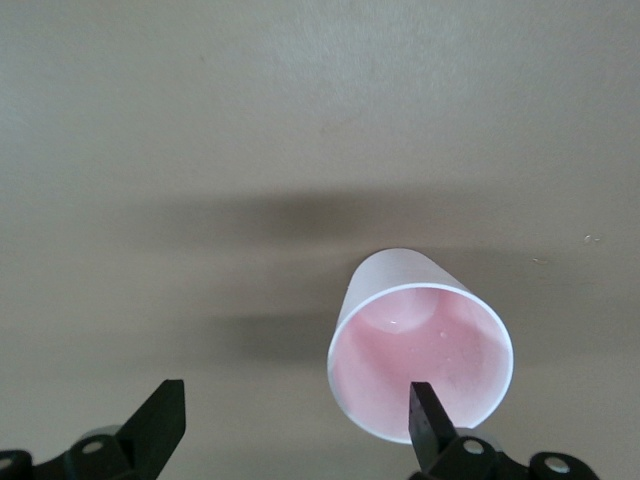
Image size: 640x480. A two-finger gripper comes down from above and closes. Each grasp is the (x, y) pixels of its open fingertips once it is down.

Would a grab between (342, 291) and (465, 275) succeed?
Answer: No

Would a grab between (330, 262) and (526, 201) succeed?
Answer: No

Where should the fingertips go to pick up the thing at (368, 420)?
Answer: [[323, 319], [474, 272]]

